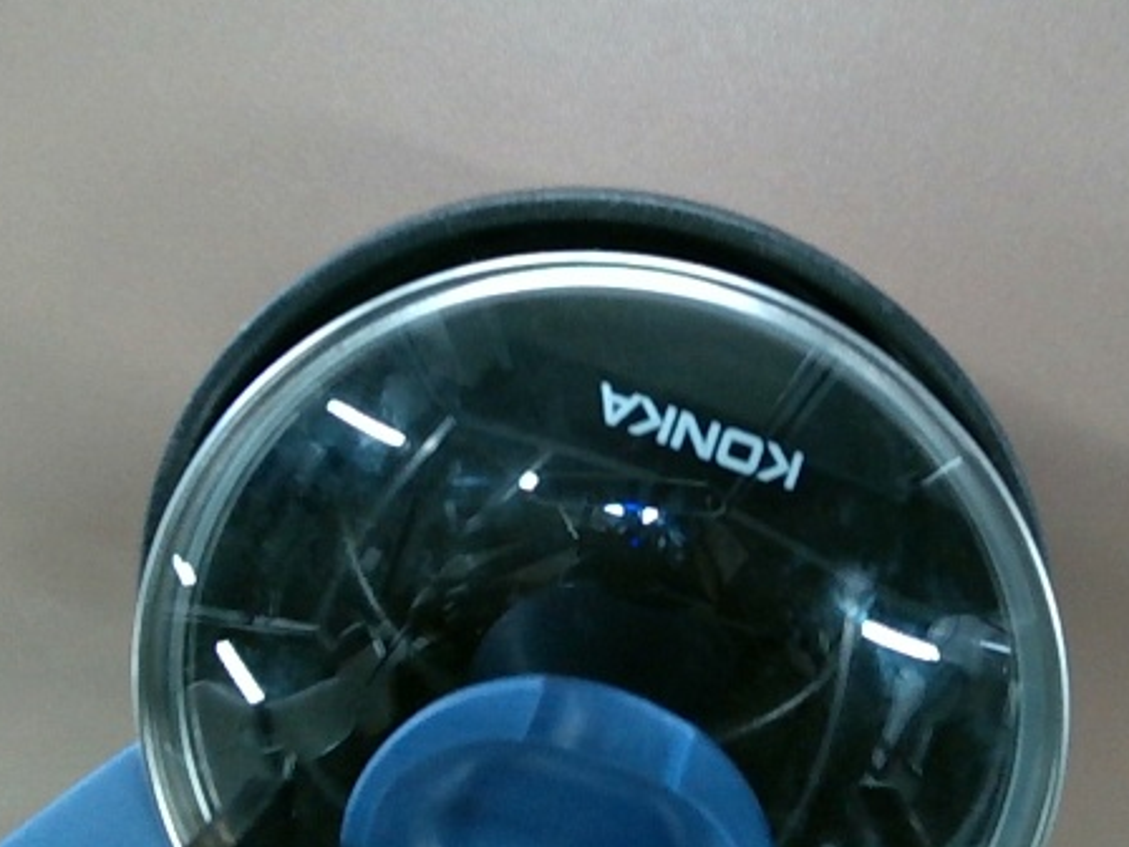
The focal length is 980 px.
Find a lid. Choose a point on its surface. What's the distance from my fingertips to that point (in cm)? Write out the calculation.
Where the fingertips would meet: at (574, 806), depth ~ 16.4 cm
Lid: at (636, 475), depth ~ 15.5 cm
Ahead = object depth - fingertip depth = 15.5 - 16.4 = -0.9 cm
Right of the fingertips ~ 1.0 cm
Down from the fingertips ~ -5.6 cm
Distance = sqrt(ahead**2 + right**2 + down**2) = sqrt((-0.9)**2 + 1.0**2 + (-5.6)**2) = 5.8 cm
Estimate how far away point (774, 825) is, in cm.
15.8
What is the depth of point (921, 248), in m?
0.236
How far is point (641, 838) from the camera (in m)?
0.132
